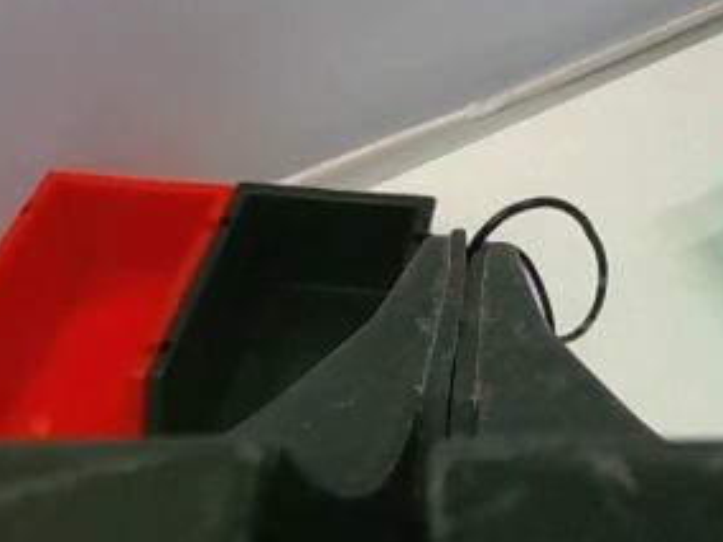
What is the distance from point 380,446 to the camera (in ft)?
0.252

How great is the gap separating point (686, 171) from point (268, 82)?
0.293 meters

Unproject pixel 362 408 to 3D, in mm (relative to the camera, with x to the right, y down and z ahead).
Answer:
(0, 11, 87)

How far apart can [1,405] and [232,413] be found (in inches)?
4.99

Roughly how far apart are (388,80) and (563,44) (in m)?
0.158

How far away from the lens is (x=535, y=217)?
0.661m

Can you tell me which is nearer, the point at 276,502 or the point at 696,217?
the point at 276,502

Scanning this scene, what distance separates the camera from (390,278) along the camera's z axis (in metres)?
0.613

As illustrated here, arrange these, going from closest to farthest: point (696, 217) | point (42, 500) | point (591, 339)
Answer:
point (42, 500) → point (591, 339) → point (696, 217)

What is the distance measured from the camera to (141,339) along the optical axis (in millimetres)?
626

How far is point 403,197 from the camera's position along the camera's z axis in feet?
1.879

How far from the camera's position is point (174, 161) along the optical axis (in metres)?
0.680

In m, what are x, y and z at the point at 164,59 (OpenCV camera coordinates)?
(-0.120, -0.131, 0.626)

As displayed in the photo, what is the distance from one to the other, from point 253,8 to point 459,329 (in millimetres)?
556

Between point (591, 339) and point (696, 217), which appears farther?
point (696, 217)

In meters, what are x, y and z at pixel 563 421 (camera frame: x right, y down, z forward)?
(0.016, 0.012, 0.081)

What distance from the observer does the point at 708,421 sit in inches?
21.14

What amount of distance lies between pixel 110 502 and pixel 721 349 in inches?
22.65

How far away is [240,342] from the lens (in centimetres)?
60.2

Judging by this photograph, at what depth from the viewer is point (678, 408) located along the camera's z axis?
54.5 centimetres

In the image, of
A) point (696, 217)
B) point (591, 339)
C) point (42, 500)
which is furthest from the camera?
point (696, 217)

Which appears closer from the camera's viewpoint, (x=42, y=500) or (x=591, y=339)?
(x=42, y=500)

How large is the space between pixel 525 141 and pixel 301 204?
0.209 meters
